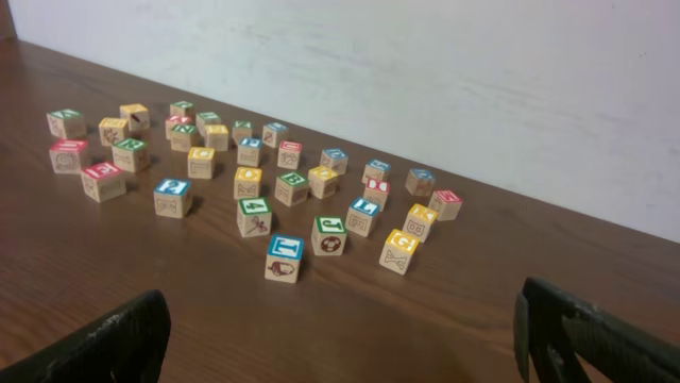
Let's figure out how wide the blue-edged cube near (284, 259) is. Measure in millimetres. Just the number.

31

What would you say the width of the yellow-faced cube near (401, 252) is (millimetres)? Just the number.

30

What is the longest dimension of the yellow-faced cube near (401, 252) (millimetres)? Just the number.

43

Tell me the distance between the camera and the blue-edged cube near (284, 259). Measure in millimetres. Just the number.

310

